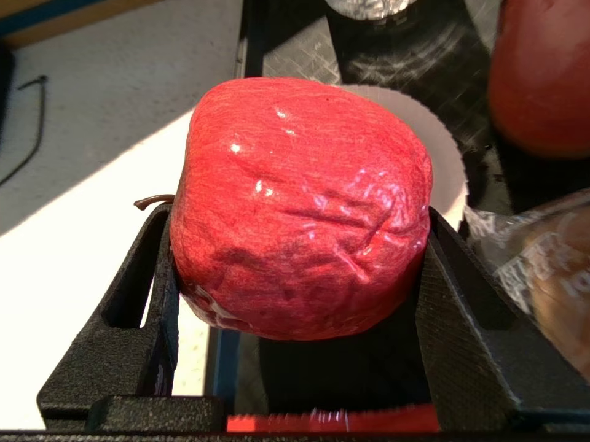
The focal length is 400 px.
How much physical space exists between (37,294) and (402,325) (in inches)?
8.97

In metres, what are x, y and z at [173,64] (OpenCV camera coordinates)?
(-0.087, -0.110, 0.272)

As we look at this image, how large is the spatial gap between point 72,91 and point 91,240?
128 millimetres

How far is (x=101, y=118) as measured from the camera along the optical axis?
0.28m

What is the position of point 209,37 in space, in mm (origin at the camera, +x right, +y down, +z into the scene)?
(-61, -128, 272)

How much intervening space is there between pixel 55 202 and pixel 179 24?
157mm

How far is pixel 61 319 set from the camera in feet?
0.77

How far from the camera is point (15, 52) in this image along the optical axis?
0.32 m

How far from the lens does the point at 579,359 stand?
13.3 centimetres

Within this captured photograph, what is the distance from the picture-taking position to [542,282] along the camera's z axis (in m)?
0.14

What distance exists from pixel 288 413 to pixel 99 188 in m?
0.19

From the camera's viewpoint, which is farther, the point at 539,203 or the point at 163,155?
the point at 163,155

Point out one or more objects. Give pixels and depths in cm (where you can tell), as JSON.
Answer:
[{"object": "black basket", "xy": [419, 67]}, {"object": "white paper cup liner", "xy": [444, 165]}, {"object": "red apple", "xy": [300, 206]}, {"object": "wrapped bread bag", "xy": [586, 288], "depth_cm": 13.8}]

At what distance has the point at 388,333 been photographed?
0.597ft

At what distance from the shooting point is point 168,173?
0.812ft

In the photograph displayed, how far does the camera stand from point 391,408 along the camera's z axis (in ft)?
0.57

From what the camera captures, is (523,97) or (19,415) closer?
(523,97)

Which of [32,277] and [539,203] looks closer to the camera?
[539,203]
